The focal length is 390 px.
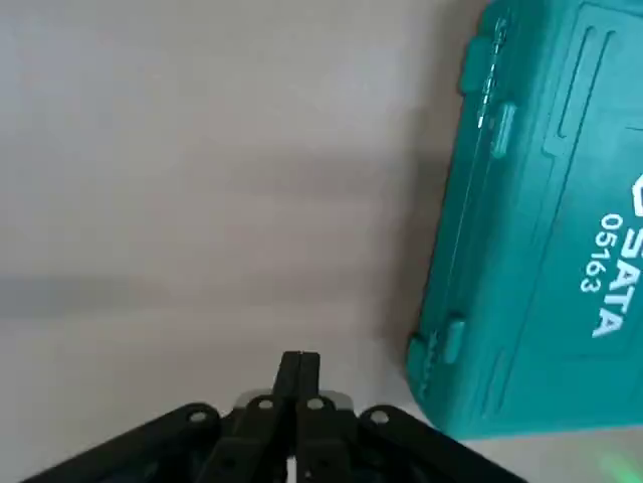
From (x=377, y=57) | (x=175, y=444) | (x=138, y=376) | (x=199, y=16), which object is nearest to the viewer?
(x=175, y=444)

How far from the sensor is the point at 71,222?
9.89 inches

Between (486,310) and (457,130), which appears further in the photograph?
(457,130)

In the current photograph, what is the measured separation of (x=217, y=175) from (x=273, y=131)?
0.050 metres

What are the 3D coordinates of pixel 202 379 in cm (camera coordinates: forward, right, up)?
(31.5, -9.8, -10.8)

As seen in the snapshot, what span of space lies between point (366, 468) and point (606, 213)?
27.3 centimetres

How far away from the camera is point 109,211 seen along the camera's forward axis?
25.6 centimetres

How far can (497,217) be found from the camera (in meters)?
0.267

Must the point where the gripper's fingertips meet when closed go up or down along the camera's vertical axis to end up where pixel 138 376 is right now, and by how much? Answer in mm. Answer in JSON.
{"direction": "down", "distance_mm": 49}

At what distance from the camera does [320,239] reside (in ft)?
1.008

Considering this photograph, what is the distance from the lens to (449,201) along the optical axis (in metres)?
0.311

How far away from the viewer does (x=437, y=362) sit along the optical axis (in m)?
0.319

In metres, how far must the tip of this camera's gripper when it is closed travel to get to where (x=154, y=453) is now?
0.073

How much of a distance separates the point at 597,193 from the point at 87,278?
0.357 m

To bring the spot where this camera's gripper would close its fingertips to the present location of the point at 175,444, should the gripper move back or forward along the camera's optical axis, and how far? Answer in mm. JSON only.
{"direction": "back", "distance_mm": 62}

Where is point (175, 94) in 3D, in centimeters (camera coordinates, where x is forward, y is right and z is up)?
(24.6, -9.4, 9.7)

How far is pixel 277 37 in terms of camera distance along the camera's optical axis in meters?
0.253

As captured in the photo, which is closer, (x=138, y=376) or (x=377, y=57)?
(x=377, y=57)

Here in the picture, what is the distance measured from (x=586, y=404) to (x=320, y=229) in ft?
0.888

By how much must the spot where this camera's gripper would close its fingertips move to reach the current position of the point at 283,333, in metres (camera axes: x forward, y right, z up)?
(0.168, -0.024, -0.021)

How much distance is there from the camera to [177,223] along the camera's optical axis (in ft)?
0.889

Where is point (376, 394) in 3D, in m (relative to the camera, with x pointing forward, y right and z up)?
(0.375, 0.051, -0.143)

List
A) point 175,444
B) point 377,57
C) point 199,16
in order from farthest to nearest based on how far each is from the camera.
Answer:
point 377,57 → point 199,16 → point 175,444

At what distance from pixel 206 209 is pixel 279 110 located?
0.086m

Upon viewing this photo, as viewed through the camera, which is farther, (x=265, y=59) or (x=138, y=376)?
(x=138, y=376)

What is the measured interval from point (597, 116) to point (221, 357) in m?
0.320

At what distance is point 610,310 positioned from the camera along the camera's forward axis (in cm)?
30.6
